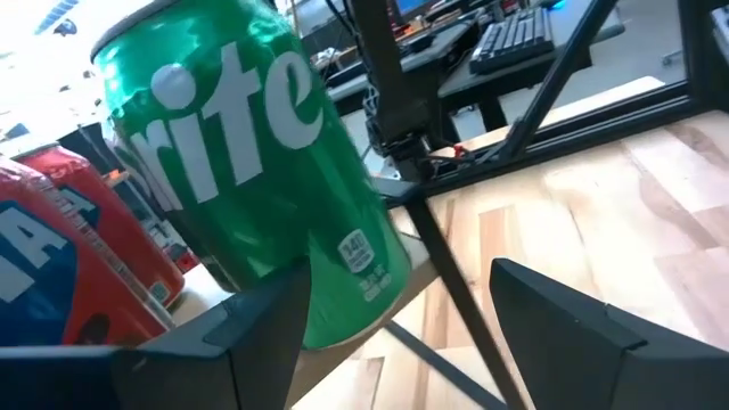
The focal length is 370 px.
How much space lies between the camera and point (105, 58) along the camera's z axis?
0.326ft

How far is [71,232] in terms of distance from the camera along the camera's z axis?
118 millimetres

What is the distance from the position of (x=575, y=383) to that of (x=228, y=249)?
0.319 feet

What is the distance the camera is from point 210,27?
0.096 m

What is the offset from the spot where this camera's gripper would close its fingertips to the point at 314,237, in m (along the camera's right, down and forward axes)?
(-0.027, -0.010, 0.008)

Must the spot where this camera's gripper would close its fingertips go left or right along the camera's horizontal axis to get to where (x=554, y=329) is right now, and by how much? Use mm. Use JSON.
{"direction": "right", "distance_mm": 28}

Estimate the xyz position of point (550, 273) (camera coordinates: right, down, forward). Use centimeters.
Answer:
(15.8, 5.6, 31.7)

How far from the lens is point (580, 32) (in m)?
0.404

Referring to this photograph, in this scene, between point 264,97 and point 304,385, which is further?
point 304,385

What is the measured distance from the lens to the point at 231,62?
0.096 m

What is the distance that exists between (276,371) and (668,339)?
7.2 cm

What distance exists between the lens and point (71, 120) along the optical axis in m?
4.365

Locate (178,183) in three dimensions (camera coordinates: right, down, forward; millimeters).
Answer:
(-54, -7, 105)

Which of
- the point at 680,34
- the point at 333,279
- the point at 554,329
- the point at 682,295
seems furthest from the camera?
the point at 680,34

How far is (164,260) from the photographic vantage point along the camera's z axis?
0.803 feet

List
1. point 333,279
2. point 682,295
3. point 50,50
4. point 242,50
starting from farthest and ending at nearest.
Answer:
point 50,50 → point 682,295 → point 333,279 → point 242,50

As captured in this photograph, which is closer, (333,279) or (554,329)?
(554,329)

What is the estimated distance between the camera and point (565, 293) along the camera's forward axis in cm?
8.0

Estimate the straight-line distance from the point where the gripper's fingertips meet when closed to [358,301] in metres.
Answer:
0.027

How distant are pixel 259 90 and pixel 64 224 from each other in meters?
0.080

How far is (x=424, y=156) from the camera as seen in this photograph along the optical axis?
53.9 cm

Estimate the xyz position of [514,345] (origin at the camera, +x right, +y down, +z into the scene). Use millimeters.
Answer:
(37, 34, 92)

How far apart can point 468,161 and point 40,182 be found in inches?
18.64

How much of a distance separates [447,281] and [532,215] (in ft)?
0.894

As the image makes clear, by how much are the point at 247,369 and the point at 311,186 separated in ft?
0.196

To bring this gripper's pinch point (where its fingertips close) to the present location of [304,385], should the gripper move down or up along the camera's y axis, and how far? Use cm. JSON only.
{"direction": "down", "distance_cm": 4.9}

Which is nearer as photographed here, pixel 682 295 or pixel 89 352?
pixel 89 352
